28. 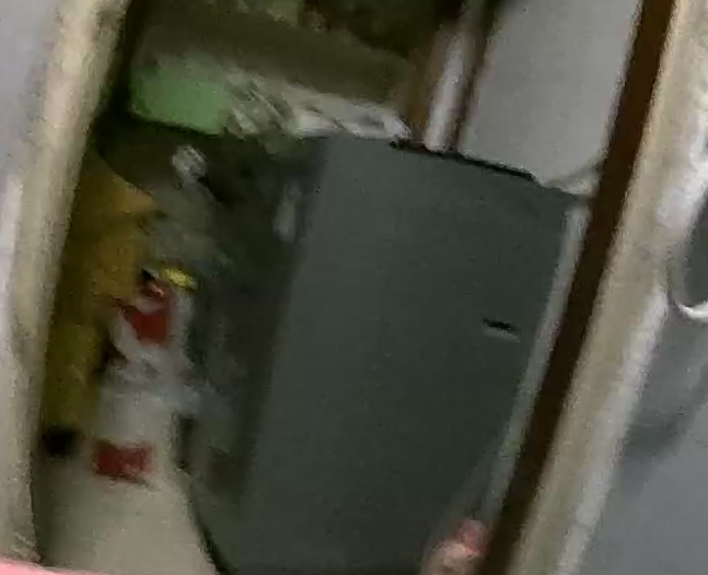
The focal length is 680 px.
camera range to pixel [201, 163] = 1.6 metres
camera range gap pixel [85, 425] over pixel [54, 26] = 1.0 metres
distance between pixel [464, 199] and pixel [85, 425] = 1.1 metres
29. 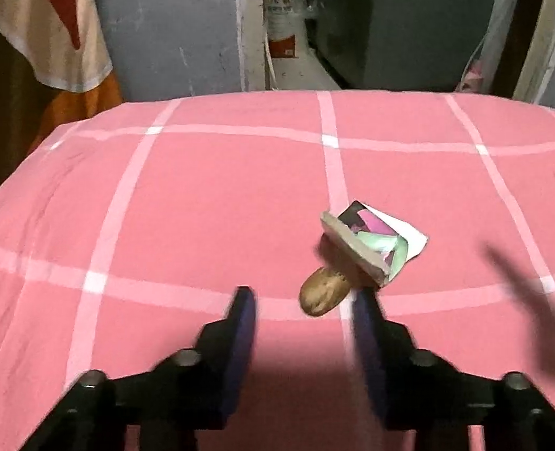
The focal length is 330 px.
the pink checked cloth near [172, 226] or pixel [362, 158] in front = The pink checked cloth near [172, 226]
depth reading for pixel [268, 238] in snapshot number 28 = 1.2 metres
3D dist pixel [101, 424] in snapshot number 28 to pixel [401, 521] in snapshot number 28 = 0.8 metres
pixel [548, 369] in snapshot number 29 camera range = 0.1 metres
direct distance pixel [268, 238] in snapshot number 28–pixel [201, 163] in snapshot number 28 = 0.5 metres
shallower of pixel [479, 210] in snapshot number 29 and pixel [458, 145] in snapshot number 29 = Pixel [479, 210] in snapshot number 29
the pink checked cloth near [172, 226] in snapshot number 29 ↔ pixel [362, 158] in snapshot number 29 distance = 0.1 metres
